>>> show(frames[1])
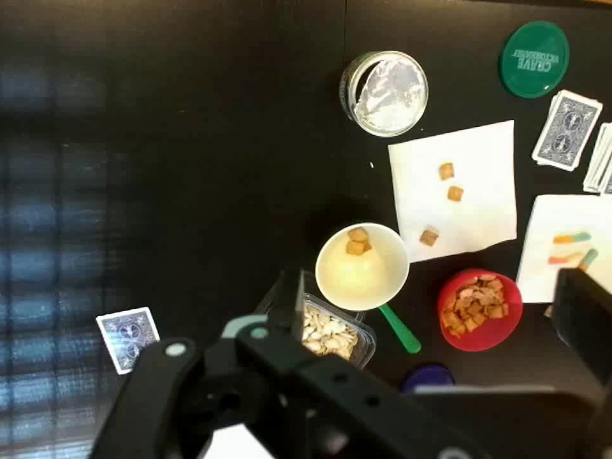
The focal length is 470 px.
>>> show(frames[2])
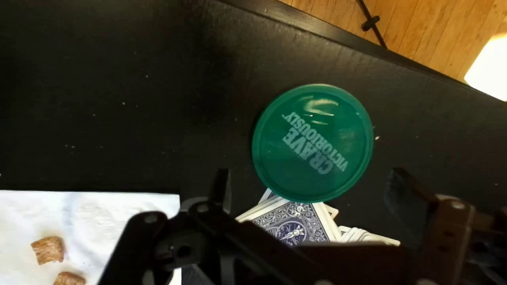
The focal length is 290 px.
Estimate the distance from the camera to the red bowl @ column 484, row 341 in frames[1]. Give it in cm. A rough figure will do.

~67 cm.

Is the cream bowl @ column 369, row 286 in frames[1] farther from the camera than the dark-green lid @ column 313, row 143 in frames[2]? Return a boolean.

True

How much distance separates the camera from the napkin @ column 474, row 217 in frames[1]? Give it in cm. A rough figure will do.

~63 cm.

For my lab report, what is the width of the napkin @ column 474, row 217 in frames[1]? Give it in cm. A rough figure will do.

~16 cm.

